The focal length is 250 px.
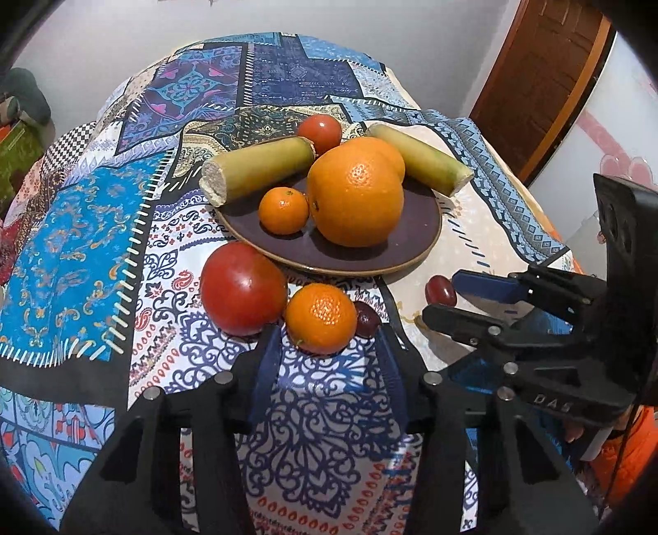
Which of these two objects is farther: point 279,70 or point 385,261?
point 279,70

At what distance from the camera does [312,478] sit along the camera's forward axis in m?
0.087

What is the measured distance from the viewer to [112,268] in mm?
139

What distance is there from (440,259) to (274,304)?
136 millimetres

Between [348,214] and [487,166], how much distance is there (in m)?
0.259

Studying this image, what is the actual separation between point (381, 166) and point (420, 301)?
93 millimetres

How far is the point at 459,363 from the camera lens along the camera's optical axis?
0.460 ft

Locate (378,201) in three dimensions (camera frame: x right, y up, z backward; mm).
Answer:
(28, 36, -138)

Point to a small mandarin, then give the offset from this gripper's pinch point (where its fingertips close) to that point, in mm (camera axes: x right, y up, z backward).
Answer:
[284,210], offset (-29, 71, -29)

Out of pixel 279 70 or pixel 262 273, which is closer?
pixel 262 273

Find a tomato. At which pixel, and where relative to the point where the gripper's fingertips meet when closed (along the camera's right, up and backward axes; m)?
[320, 127], offset (-0.009, 0.169, -0.091)

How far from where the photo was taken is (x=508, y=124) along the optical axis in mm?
1402

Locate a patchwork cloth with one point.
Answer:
[82,230]

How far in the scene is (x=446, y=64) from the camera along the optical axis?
1291mm

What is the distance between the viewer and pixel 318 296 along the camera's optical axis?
0.122 meters

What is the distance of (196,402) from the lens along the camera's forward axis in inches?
2.40

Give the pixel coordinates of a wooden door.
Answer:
(547,78)

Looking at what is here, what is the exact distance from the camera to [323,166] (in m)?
0.140

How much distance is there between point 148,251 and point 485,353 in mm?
231

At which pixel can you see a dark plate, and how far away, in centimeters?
[370, 255], 17.1 centimeters

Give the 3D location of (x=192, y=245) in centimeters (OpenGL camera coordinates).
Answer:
(-10.0, 1.5, -16.5)

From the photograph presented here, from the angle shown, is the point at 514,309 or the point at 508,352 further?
the point at 514,309
